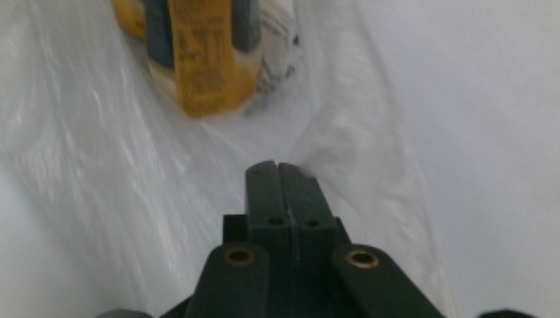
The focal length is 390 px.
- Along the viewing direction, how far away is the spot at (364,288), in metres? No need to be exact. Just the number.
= 0.06
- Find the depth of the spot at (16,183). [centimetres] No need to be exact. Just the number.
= 18
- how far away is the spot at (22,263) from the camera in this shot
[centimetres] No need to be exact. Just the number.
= 16
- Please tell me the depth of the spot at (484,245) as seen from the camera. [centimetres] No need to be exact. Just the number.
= 19
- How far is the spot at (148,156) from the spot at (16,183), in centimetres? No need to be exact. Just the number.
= 7
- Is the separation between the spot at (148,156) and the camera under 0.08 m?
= no
